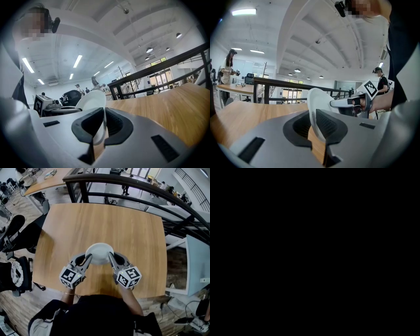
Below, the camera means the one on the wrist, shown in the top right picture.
closer one? the point at [347, 113] / the point at [345, 48]
=> The point at [347, 113].
closer one? the point at [345, 78] / the point at [289, 44]
=> The point at [289, 44].
closer one? the point at [329, 84] / the point at [287, 43]
=> The point at [287, 43].
How far off is the point at [323, 69] from the point at [329, 84]?
=> 7.8 feet.
